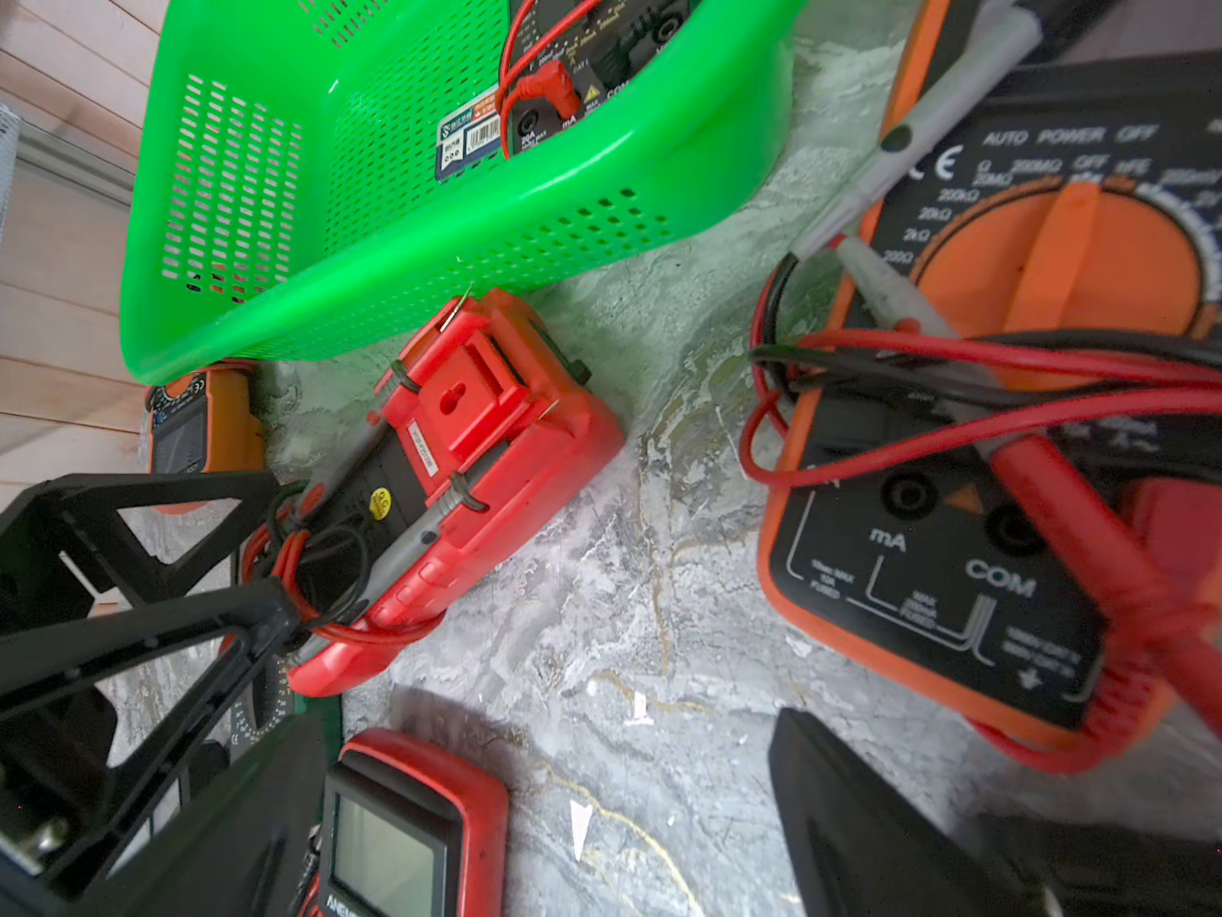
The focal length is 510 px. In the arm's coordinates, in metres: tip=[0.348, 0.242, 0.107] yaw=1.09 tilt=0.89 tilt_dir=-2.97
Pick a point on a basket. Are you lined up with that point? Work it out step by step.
Basket: pixel (302, 243)
Where the gripper would land if it went straight down: (728, 667)
Gap right in the picture: about -0.283 m
Gap up in the picture: about 0.240 m
Picture right, in the arm's axes = (cos(yaw), sin(yaw)) = (cos(1.09), sin(1.09)) = (0.462, 0.887)
Picture up, in the arm's axes = (-sin(yaw), cos(yaw)) = (-0.887, 0.462)
Move = gap right * picture right + gap up * picture up = -0.283 * (0.462, 0.887) + 0.240 * (-0.887, 0.462) = (-0.344, -0.140) m
Target = tip + move = (0.348, 0.242) + (-0.344, -0.140) = (0.004, 0.102) m
Distance to move = sqrt((-0.344)^2 + (-0.140)^2) = 0.371 m
Lined up (within 0.02 m)? 0.371 >= 0.02, so no
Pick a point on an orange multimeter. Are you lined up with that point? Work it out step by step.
Orange multimeter: pixel (206, 431)
Where the gripper would land if it went straight down: (728, 667)
Gap right in the picture: about -0.323 m
Gap up in the picture: about 0.110 m
Picture right, in the arm's axes = (cos(yaw), sin(yaw)) = (cos(1.09), sin(1.09)) = (0.462, 0.887)
Picture up, in the arm's axes = (-sin(yaw), cos(yaw)) = (-0.887, 0.462)
Move = gap right * picture right + gap up * picture up = -0.323 * (0.462, 0.887) + 0.110 * (-0.887, 0.462) = (-0.247, -0.236) m
Target = tip + move = (0.348, 0.242) + (-0.247, -0.236) = (0.101, 0.006) m
Distance to move = sqrt((-0.247)^2 + (-0.236)^2) = 0.342 m
Lined up (within 0.02 m)? 0.342 >= 0.02, so no
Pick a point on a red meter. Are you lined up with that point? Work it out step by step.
Red meter: pixel (415, 813)
Where the gripper would land if it went straight down: (728, 667)
Gap right in the picture: about -0.114 m
Gap up in the picture: about -0.058 m
Picture right, in the arm's axes = (cos(yaw), sin(yaw)) = (cos(1.09), sin(1.09)) = (0.462, 0.887)
Picture up, in the arm's axes = (-sin(yaw), cos(yaw)) = (-0.887, 0.462)
Move = gap right * picture right + gap up * picture up = -0.114 * (0.462, 0.887) + (-0.058) * (-0.887, 0.462) = (-0.001, -0.128) m
Target = tip + move = (0.348, 0.242) + (-0.001, -0.128) = (0.347, 0.114) m
Distance to move = sqrt((-0.001)^2 + (-0.128)^2) = 0.128 m
Lined up (within 0.02 m)? 0.128 >= 0.02, so no
